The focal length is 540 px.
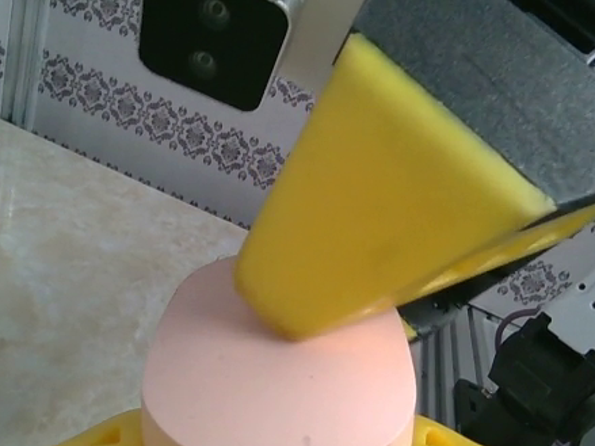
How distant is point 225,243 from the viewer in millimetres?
698

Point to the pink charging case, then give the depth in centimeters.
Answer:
(277, 384), 7.0 centimeters

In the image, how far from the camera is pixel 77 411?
0.382 metres

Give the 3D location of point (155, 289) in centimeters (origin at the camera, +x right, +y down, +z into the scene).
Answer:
(-15.0, 7.0, 55.3)

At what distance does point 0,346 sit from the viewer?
0.409 meters

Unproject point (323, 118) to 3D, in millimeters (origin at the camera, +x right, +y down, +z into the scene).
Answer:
(3, -13, 67)

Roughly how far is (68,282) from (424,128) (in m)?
0.513

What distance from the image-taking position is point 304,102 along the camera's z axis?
75.6 centimetres

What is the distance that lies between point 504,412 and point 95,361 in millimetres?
361

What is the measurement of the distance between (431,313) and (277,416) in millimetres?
101

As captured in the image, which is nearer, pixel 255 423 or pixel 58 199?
pixel 255 423

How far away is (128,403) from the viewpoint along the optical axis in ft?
1.338

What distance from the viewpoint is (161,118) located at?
2.661ft

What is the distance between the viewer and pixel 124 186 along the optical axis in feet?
2.427

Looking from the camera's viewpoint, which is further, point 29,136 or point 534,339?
point 29,136

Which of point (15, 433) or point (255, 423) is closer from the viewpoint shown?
point (255, 423)

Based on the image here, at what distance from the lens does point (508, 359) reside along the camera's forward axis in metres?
0.454

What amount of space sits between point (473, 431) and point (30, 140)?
691mm
